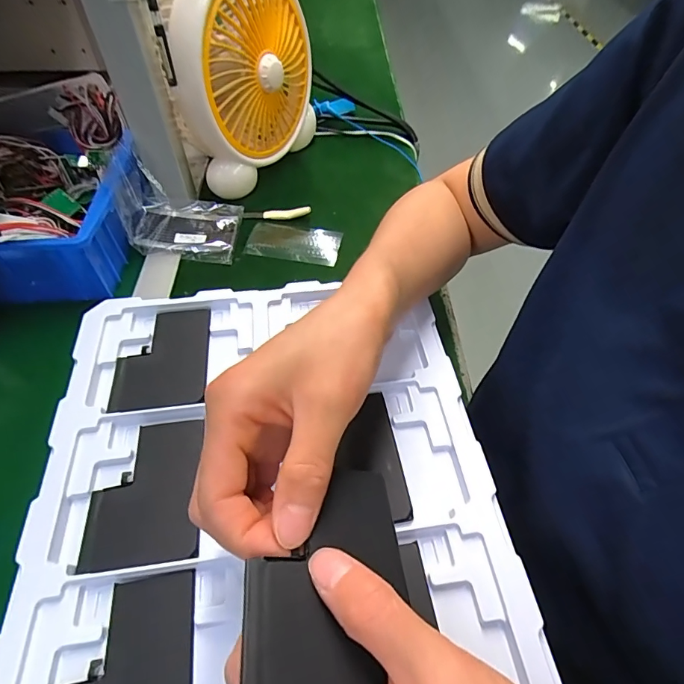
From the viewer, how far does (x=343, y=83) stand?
85.0 cm

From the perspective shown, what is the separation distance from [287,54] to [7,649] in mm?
599

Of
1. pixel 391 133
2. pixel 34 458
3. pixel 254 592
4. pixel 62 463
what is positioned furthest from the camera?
pixel 391 133

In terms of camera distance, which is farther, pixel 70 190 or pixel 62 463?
pixel 70 190

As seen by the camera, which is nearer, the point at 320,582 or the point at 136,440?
the point at 320,582

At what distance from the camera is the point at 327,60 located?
0.83m

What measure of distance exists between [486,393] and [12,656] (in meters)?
0.34

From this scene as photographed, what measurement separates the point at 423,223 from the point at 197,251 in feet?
0.93

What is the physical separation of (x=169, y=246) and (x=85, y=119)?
0.548 ft

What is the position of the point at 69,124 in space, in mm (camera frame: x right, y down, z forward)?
(-308, -246, 488)

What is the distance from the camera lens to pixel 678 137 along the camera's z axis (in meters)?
0.20

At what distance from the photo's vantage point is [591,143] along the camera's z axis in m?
0.26

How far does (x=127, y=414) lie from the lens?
0.977 feet

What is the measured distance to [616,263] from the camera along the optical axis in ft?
0.72

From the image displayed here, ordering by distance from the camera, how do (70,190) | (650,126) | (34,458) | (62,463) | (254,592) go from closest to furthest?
(254,592)
(650,126)
(62,463)
(34,458)
(70,190)

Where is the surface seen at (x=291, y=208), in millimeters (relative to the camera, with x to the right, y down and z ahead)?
(-63, -166, 537)

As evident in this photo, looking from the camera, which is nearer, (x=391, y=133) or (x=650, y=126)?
(x=650, y=126)

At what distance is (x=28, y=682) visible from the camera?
0.21m

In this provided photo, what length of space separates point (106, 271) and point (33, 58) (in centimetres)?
27.9

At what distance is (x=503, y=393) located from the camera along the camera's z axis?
317 millimetres

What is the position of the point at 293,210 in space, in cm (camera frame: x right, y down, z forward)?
(-6.0, -16.3, 53.4)

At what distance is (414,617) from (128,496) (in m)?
0.20

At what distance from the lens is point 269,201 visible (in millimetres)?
543
